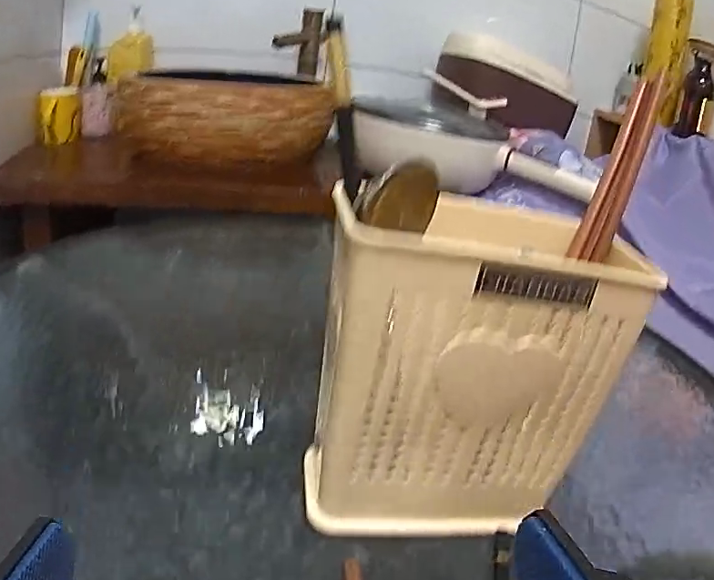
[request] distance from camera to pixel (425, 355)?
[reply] It's roughly 0.219 m from the lens.
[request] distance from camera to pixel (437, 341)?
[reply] It's roughly 0.217 m from the lens.
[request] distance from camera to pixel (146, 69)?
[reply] It's roughly 1.065 m from the lens.
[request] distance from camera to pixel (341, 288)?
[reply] It's roughly 0.221 m from the lens.
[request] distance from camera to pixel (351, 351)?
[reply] It's roughly 0.216 m from the lens.
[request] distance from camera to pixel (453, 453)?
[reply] It's roughly 0.247 m from the lens.
